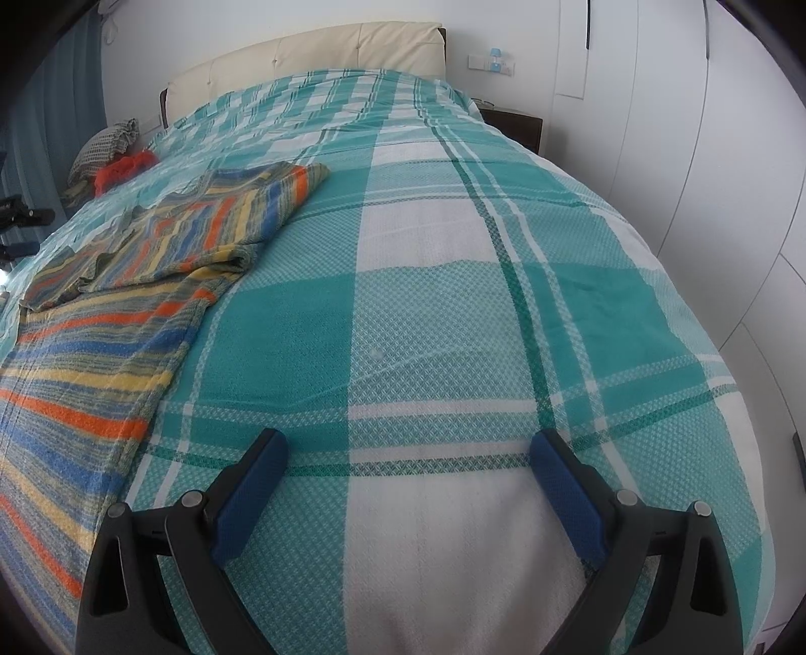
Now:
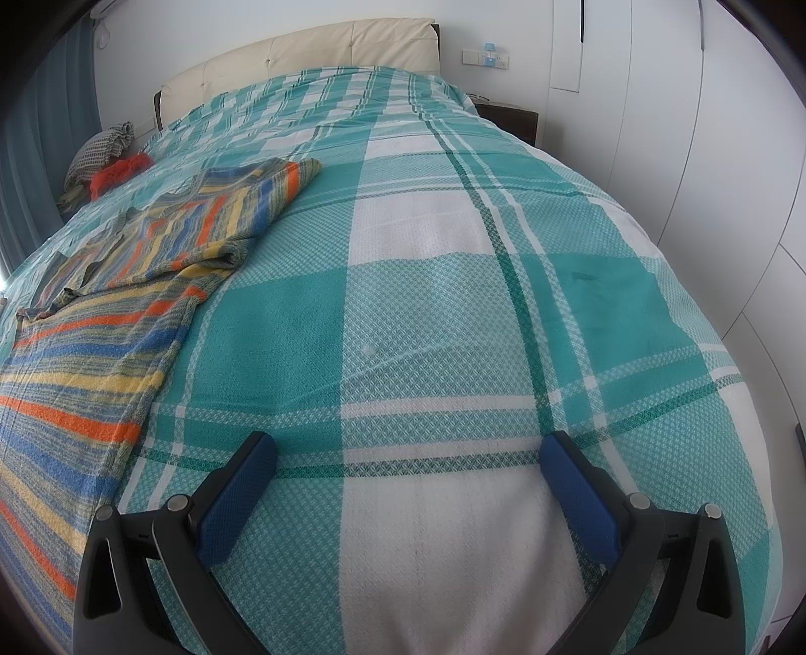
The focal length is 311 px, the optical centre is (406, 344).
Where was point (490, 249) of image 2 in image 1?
[494, 257]
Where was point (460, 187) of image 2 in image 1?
[465, 196]
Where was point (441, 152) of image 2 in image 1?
[447, 160]
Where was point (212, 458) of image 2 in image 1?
[218, 455]
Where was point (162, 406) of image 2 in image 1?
[169, 404]
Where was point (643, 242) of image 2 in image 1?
[644, 252]
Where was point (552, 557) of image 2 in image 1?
[550, 556]
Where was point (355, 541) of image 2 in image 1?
[360, 537]
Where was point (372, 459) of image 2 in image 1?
[377, 459]
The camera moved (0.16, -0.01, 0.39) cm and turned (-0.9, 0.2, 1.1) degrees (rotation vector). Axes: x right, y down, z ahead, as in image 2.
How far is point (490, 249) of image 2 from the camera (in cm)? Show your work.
In image 1: (494, 257)
Lens distortion: small
With the camera's turn undone = (494, 257) rotated by (0.9, -0.2, -1.1) degrees = (491, 250)
Parallax in x = 491 - 490 = 1 px, too small to triangulate
Depth: about 14.4 cm
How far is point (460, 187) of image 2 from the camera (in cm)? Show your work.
In image 1: (465, 196)
Lens distortion: too large to triangulate
Depth: about 19.1 cm
